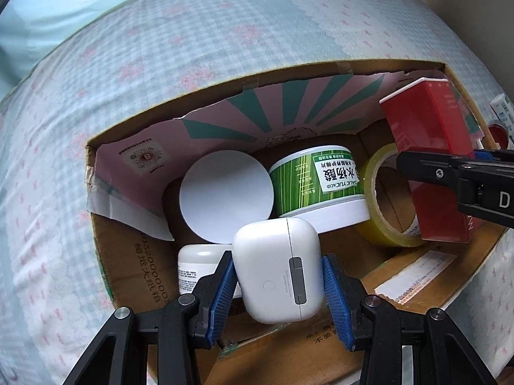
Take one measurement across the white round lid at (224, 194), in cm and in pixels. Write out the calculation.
Physical size ≈ 6.8 cm
Edge pixels: (185, 221), (264, 168)
Size in the image = √((264 - 185)² + (221 - 168)²) = 95 px
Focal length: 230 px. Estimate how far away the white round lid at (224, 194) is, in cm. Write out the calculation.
Distance from the camera = focal length · physical size / size in the image = 230 · 6.8 / 95 = 16.5 cm
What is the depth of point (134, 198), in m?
0.134
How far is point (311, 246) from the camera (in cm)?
10.0
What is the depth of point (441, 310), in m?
0.060
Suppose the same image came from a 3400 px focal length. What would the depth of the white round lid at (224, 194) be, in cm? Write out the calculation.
Distance from the camera = focal length · physical size / size in the image = 3400 · 6.8 / 95 = 243.4 cm
